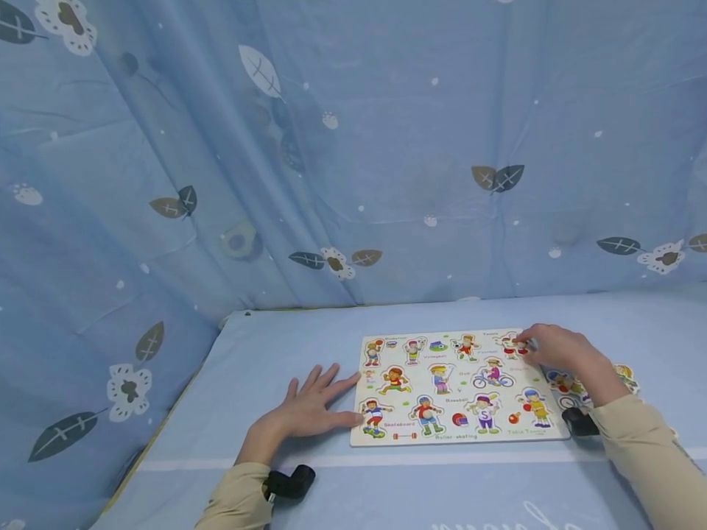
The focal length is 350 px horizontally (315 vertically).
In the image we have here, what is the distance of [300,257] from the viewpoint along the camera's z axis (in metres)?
0.68

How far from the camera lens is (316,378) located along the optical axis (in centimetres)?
59.1

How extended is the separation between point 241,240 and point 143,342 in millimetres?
253

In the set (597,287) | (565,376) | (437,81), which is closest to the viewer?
(437,81)

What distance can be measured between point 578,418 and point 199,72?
0.72 meters

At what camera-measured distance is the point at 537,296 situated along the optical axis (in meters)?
0.70

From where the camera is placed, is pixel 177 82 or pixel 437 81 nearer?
pixel 437 81

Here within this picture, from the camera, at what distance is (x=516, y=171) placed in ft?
1.71

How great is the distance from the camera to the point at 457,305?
79.2 cm

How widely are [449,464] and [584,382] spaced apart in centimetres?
20.6

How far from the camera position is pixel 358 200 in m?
0.58

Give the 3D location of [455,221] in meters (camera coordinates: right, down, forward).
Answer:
(0.177, -0.084, 0.588)

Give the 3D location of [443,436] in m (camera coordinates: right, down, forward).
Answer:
(0.124, 0.263, 0.469)

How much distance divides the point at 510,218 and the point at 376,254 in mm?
252

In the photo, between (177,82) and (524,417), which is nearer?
(524,417)

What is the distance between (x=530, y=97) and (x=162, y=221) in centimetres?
60.3

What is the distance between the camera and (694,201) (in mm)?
510

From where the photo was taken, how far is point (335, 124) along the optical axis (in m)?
0.50

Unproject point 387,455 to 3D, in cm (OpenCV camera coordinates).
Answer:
(4.6, 28.1, 45.9)

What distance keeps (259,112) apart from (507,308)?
0.64 metres

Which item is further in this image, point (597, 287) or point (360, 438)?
point (597, 287)

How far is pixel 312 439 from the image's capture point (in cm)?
50.2

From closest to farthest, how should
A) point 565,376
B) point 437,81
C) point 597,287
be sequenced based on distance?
point 437,81 → point 565,376 → point 597,287
